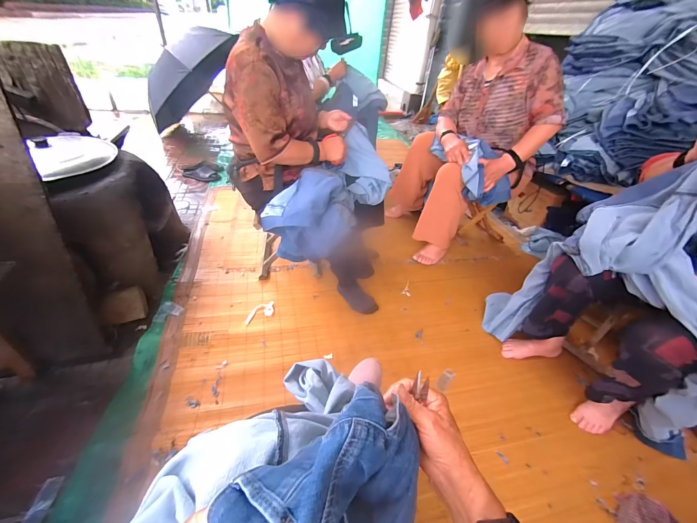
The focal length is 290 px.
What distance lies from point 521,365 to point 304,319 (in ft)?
2.616

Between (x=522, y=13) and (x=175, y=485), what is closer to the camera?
(x=175, y=485)

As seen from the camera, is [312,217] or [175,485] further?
[312,217]

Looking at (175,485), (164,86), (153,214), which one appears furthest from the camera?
(164,86)

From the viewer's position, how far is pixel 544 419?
874 mm

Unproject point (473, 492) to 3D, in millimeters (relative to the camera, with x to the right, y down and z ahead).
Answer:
(126, 233, 296)

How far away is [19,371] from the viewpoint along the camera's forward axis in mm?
862

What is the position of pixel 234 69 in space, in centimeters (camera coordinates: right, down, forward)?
(-31.7, -53.6, 81.8)

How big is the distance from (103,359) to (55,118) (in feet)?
3.352

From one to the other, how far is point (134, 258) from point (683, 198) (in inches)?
60.23

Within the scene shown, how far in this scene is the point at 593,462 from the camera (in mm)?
781

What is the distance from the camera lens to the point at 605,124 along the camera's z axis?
3.844ft

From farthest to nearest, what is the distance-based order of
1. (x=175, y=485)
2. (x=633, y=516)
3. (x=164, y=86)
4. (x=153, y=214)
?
(x=164, y=86), (x=153, y=214), (x=633, y=516), (x=175, y=485)

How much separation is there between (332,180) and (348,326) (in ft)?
1.793

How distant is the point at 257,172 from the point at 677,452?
1494mm

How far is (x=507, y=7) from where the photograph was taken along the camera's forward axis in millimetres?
1021

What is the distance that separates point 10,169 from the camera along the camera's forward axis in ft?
2.169

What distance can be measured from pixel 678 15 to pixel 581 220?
1.037m

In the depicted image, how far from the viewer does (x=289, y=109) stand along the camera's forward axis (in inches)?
36.24

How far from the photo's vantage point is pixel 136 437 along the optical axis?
77.6 cm

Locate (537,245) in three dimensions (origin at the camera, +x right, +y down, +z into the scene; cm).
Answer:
(99.5, -8.5, 154.1)

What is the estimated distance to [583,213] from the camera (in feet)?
2.725

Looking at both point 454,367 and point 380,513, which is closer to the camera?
point 380,513
